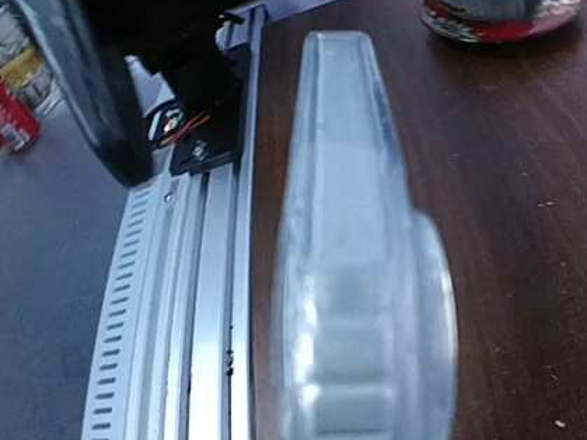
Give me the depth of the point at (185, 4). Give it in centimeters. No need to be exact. ~13 cm
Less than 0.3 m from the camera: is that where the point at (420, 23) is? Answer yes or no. no
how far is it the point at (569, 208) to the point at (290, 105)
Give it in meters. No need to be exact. ~0.26 m
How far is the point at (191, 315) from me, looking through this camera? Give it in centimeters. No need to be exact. ~32 cm
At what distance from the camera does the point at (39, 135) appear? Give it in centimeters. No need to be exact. ~63 cm
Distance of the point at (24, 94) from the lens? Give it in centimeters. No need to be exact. ~68 cm
